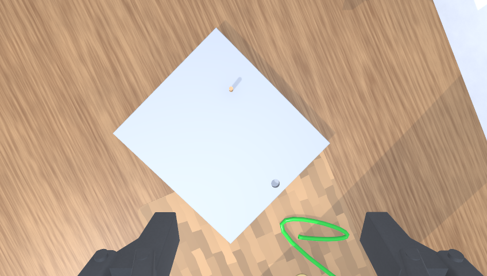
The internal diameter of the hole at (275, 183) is 0.010 m.
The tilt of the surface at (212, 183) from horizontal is 0°.
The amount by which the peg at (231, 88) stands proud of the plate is 0.014 m.
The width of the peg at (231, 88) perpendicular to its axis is 0.005 m.
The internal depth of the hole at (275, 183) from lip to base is 0.006 m.
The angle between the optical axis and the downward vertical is 4°.
